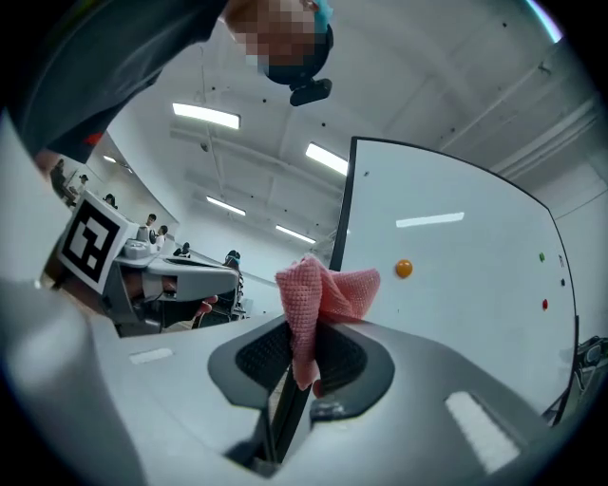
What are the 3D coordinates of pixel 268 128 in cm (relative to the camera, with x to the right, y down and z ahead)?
(-65.1, -194.3, 205.4)

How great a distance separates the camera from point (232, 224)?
4447 millimetres

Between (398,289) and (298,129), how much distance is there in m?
2.65

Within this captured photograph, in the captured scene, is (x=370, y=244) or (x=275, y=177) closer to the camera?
(x=370, y=244)

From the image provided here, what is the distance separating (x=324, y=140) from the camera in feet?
6.90

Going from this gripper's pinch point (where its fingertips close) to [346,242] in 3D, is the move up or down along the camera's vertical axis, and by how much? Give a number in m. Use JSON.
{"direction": "up", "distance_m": 0.050}

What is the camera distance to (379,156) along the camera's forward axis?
373 mm

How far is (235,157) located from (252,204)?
1.62 metres

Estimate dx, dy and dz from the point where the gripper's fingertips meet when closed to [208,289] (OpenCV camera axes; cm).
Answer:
(-9.3, -0.4, 1.9)

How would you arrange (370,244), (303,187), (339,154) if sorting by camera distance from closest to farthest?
1. (370,244)
2. (339,154)
3. (303,187)

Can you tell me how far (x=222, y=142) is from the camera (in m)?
2.25

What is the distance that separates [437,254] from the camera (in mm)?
228

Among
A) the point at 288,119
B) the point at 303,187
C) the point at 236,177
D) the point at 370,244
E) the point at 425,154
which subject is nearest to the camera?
the point at 370,244

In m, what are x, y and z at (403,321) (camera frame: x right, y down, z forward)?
(0.164, 0.136, 0.196)

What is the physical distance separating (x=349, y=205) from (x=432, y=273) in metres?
0.22

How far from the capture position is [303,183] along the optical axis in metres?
2.73

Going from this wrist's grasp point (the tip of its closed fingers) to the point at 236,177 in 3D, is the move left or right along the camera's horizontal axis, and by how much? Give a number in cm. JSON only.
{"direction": "left", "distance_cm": 175.3}

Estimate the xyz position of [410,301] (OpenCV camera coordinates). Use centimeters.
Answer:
(18.3, 10.6, 20.6)

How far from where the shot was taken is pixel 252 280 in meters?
4.39

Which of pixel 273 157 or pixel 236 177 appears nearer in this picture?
pixel 273 157

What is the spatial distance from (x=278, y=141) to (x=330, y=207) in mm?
1826

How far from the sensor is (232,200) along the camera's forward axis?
12.535 feet

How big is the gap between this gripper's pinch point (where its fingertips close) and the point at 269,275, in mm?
4753

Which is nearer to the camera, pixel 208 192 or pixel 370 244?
pixel 370 244

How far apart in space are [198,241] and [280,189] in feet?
10.52

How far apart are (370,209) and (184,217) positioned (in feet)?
18.25

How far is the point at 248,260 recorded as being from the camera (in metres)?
4.43
